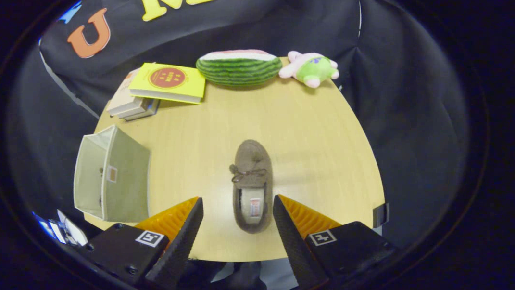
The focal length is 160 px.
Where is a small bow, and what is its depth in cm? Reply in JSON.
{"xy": [255, 172], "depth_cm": 29.2}
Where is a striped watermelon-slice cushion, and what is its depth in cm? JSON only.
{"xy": [238, 69], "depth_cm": 43.1}
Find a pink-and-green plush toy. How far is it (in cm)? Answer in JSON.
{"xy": [309, 69], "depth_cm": 40.8}
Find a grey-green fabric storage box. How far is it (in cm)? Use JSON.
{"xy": [112, 179], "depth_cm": 25.8}
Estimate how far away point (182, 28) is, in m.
0.47
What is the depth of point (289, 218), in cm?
9.8
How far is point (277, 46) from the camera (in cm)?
61.5
